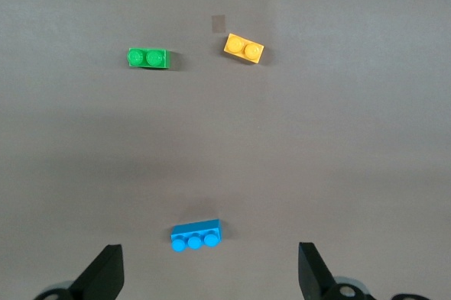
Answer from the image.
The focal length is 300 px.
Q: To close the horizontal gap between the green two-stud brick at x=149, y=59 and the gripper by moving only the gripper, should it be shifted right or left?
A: Left
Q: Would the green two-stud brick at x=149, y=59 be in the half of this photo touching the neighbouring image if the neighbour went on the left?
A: Yes
